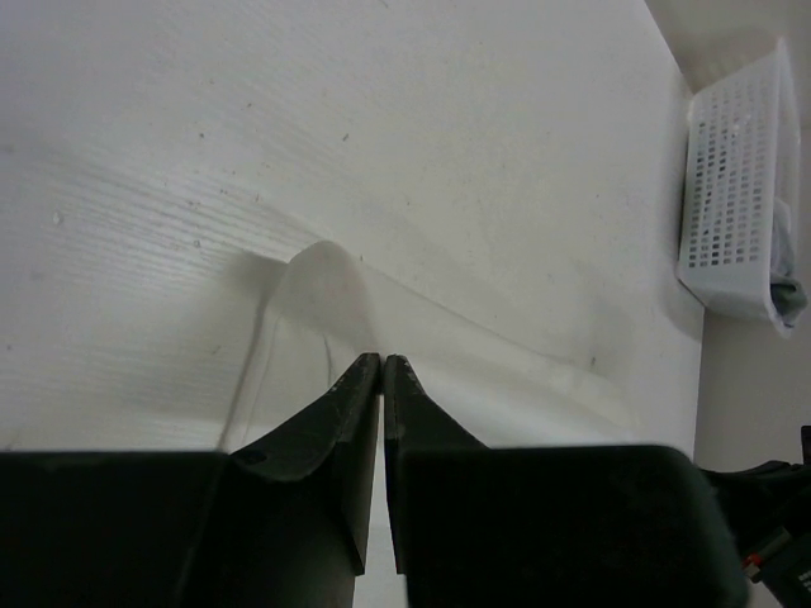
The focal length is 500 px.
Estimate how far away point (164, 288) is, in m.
0.197
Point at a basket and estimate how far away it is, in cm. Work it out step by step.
Position in the image: (744, 126)
Opposite edges: (732, 314), (752, 64)
Size in the image = √((752 − 732)² + (314 − 64)²) = 251 px
Actual size ≈ 32.4 cm
Depth = focal length × actual size / size in the image = 500 × 32.4 / 251 = 64.5 cm
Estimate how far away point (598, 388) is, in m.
0.481
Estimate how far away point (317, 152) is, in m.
0.248
